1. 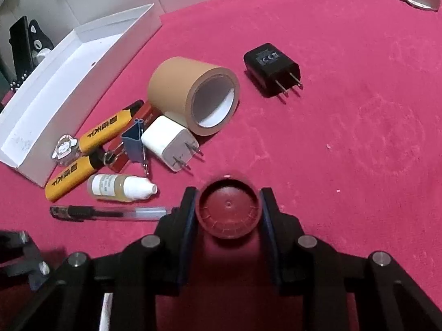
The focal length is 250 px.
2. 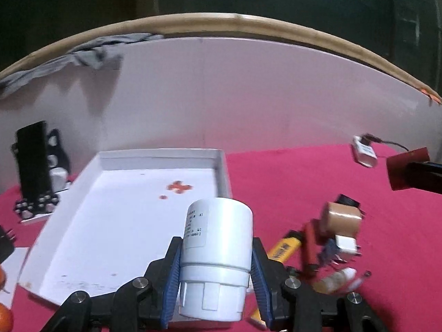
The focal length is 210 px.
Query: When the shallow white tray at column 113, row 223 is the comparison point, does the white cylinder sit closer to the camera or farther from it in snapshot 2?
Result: closer
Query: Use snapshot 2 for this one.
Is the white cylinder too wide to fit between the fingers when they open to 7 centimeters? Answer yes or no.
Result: no
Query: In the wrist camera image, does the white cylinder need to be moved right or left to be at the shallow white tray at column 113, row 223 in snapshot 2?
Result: left
